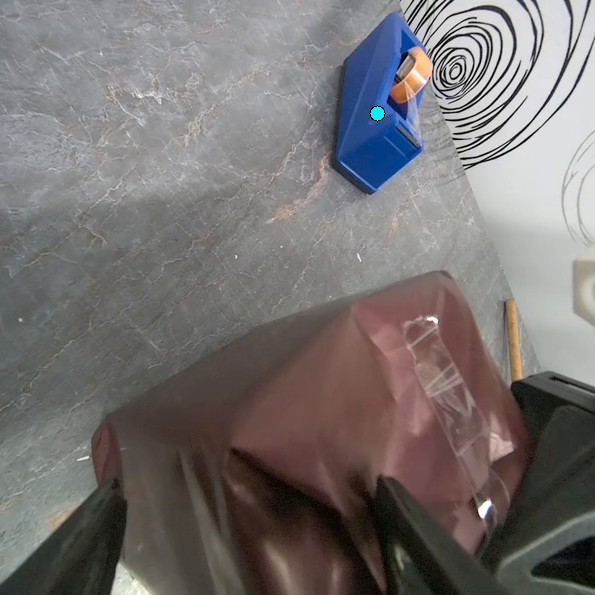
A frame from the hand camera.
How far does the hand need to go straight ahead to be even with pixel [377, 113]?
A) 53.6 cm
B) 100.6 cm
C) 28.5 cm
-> C
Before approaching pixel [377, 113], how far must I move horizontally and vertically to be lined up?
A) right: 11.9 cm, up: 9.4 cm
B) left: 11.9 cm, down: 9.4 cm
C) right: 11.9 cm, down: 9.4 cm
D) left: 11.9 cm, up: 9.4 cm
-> A
